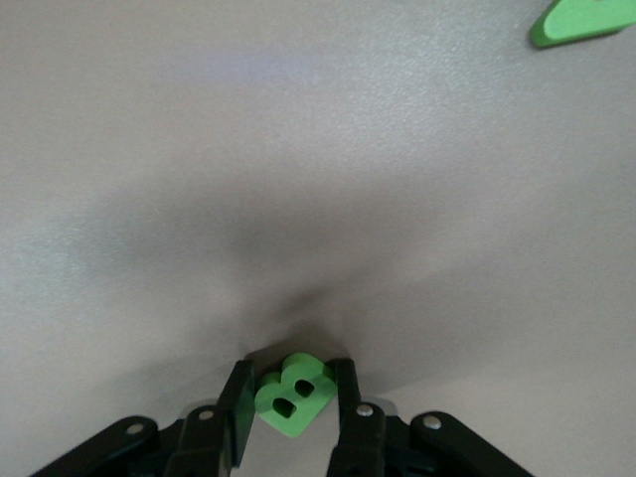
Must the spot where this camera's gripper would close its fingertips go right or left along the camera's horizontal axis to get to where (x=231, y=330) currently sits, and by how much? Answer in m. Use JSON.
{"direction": "left", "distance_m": 0.025}

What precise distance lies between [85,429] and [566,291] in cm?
20.8

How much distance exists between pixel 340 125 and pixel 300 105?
0.016m

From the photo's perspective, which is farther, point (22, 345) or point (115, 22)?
point (22, 345)

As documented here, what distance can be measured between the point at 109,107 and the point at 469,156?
131 mm

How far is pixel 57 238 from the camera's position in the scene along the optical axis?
0.149m

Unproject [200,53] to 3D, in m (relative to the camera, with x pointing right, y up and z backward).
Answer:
(-0.042, 0.065, -0.133)

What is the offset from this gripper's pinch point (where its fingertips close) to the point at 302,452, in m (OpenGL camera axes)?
(0.003, -0.032, -0.001)

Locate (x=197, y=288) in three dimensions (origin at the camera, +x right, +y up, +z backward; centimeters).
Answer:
(-4.8, -1.9, -15.1)

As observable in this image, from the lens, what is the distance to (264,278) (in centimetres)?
14.9

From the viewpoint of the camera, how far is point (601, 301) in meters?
0.146

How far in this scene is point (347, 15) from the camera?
0.129m

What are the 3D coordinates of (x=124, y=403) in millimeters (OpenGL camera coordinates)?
(-84, -70, -163)

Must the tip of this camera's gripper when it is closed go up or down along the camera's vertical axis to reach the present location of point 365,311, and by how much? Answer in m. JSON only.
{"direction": "up", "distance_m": 0.032}

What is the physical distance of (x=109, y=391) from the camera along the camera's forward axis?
0.162 meters

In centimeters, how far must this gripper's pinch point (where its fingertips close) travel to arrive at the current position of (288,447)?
3.0

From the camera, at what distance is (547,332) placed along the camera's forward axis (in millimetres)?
150

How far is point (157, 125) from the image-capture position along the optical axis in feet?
0.455

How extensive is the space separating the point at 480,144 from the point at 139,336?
5.95 inches

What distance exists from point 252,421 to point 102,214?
0.104m

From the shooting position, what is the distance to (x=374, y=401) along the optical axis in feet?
0.521

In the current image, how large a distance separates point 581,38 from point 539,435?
0.153m

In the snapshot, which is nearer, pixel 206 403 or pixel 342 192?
pixel 342 192

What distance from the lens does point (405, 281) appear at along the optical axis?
0.147 m

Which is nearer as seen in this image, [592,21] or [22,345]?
[592,21]
